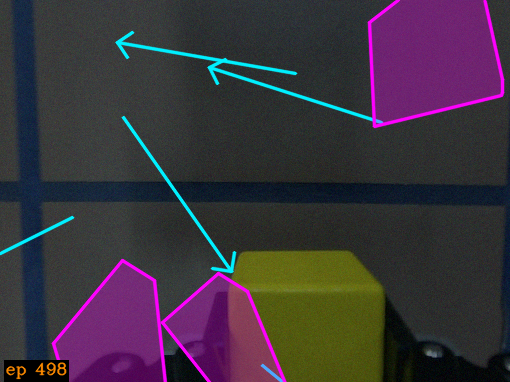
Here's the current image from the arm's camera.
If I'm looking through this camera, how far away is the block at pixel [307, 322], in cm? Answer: about 13.0 centimeters
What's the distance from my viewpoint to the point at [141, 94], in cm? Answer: about 20.7 centimeters
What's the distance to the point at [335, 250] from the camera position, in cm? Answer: about 21.0 centimeters
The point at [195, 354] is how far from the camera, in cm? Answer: about 11.1 centimeters
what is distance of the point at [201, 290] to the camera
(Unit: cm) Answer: about 21.3 centimeters
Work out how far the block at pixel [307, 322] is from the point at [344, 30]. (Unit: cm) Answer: about 15.2 centimeters
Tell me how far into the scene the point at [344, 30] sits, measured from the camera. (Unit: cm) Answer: about 20.4 centimeters
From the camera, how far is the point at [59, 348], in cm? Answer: about 21.3 centimeters
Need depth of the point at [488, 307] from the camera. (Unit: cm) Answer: about 21.1 centimeters
